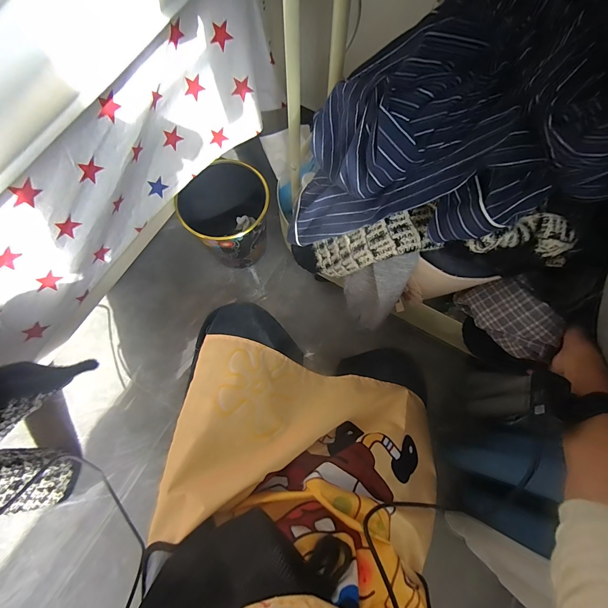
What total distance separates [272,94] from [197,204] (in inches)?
11.21

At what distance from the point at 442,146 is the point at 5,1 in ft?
1.39

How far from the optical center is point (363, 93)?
0.34m

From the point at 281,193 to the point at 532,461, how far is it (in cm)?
69.6

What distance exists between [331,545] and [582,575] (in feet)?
0.79

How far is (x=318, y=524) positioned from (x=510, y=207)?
0.42 m

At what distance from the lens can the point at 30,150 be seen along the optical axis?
0.33 metres

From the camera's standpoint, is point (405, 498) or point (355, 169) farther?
point (405, 498)

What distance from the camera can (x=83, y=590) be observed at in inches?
23.85

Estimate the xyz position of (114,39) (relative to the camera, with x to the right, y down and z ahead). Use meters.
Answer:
(-0.213, -0.297, 0.356)

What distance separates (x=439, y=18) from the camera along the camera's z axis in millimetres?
339

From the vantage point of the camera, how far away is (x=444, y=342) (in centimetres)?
68.1

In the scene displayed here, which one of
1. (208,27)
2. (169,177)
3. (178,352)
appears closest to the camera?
(208,27)

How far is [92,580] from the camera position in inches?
24.10

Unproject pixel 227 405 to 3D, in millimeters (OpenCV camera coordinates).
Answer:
(-110, 147, 459)

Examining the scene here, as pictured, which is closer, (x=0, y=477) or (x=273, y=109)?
(x=0, y=477)

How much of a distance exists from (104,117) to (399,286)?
47.0 centimetres

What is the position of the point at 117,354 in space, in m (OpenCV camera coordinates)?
(-0.439, 0.119, 0.743)

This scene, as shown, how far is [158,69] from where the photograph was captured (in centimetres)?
46.9

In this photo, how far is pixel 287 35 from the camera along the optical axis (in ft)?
1.24

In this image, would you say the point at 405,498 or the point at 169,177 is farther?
the point at 169,177

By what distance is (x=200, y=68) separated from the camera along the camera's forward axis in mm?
520

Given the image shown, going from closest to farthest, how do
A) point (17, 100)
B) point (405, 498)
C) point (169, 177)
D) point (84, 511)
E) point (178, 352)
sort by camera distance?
1. point (17, 100)
2. point (405, 498)
3. point (169, 177)
4. point (178, 352)
5. point (84, 511)
